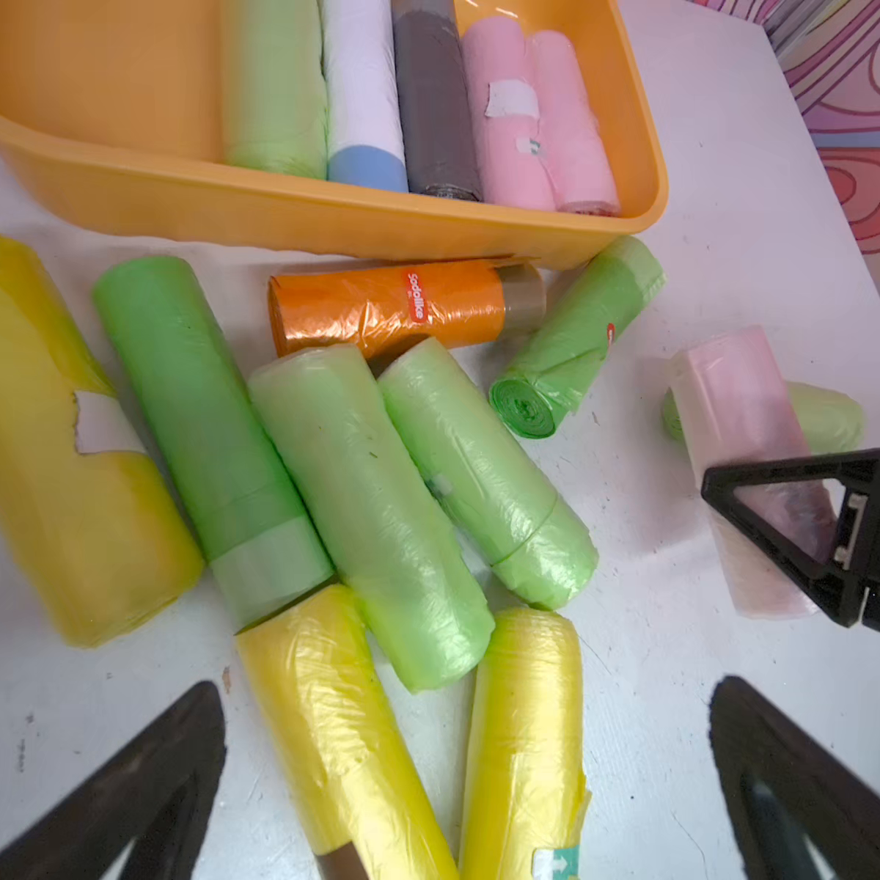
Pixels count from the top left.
(1) For alignment with the dark green roll seen at (540, 389), would you move the gripper left or right?
Solution: right
(2) For alignment with the pink roll seen at (515, 181), would you move the gripper left or right?
Solution: right
(3) For alignment with the pale green roll seen at (485, 481), would you move the gripper left or right?
Solution: right
(4) how far till the fingertips are even with the pink roll seen at (515, 181)
Solution: approximately 25.6 centimeters
(5) I need the approach-axis distance from the fingertips to the pale green roll seen at (485, 481).
Solution: approximately 13.4 centimeters
(6) How much more must the gripper move forward for its fingers to be level with the dark green roll seen at (540, 389)?
Solution: approximately 17.7 centimeters
(7) Along the gripper frame's vertical axis, how far is the pink roll seen at (515, 181) from where the gripper points?
Solution: 8.1 centimeters up
